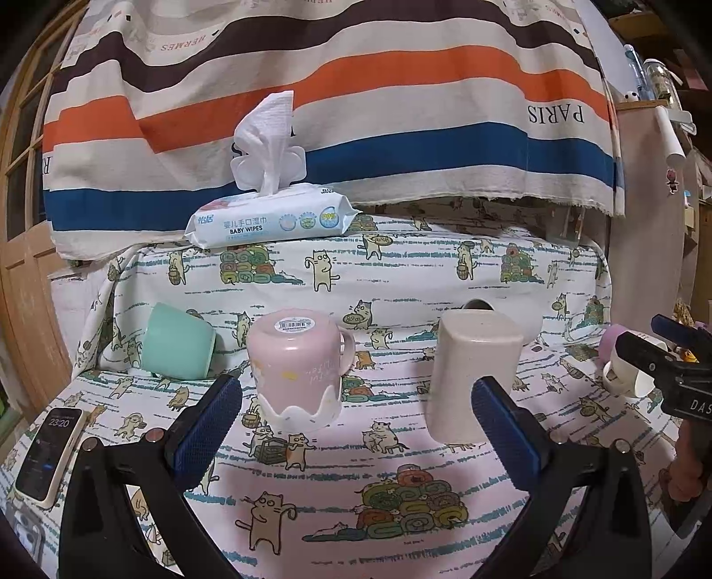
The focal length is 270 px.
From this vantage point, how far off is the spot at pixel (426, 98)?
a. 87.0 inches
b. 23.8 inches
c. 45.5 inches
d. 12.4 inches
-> d. 12.4 inches
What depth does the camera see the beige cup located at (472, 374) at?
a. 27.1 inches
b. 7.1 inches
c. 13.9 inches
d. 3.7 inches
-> b. 7.1 inches
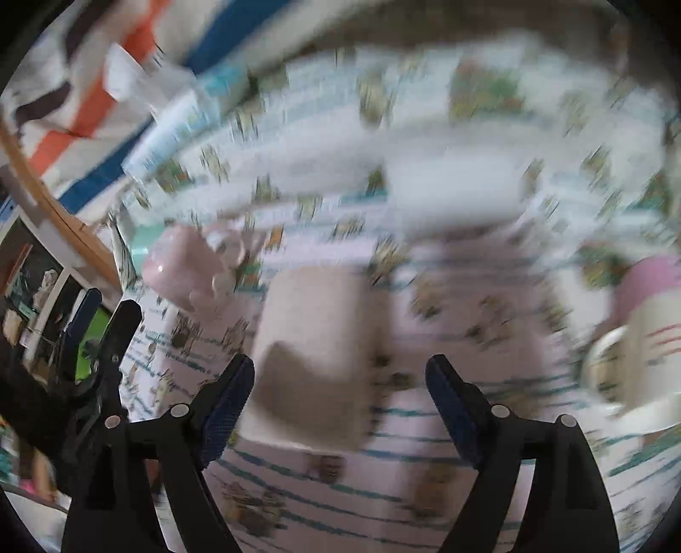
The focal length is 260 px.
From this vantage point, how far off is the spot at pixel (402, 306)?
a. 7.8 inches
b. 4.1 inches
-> a. 7.8 inches
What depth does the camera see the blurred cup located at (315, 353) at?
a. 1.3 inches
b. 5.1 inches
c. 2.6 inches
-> b. 5.1 inches
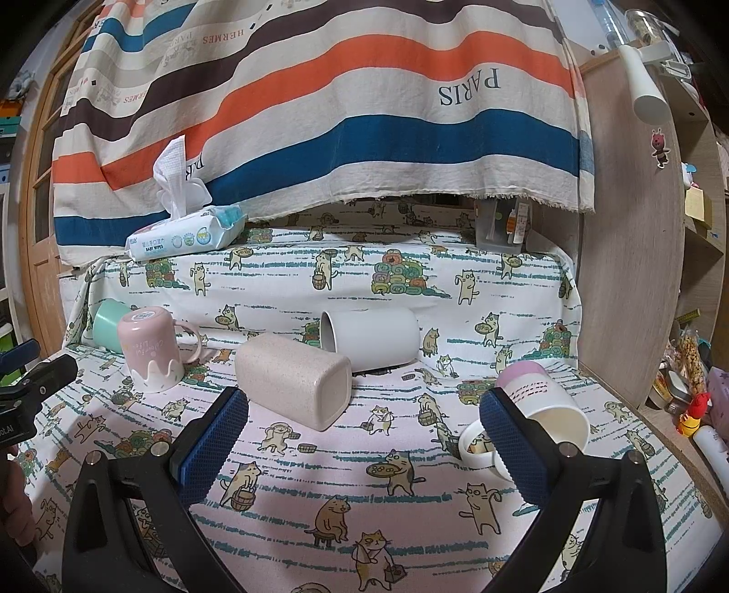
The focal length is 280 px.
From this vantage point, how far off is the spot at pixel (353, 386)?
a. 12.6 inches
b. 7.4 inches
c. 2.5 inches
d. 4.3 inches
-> a. 12.6 inches
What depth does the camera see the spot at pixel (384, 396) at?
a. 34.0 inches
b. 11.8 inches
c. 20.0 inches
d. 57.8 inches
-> b. 11.8 inches
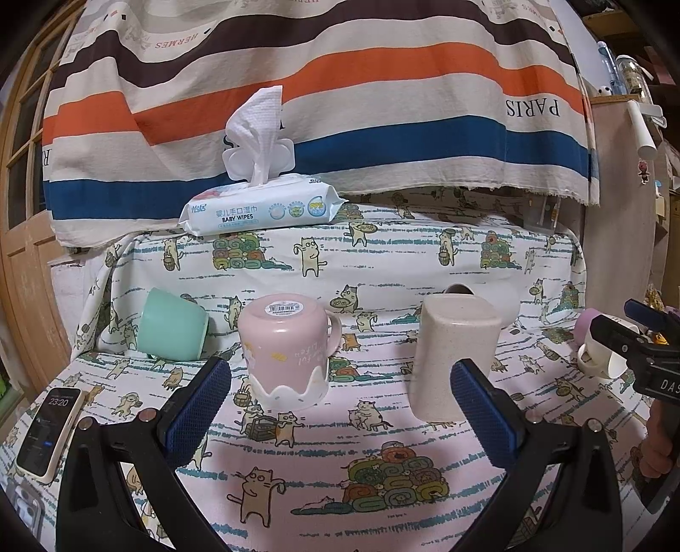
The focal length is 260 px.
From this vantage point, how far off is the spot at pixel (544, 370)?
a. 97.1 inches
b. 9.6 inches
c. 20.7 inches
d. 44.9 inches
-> b. 9.6 inches
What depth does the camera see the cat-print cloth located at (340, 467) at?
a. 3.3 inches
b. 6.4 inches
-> b. 6.4 inches
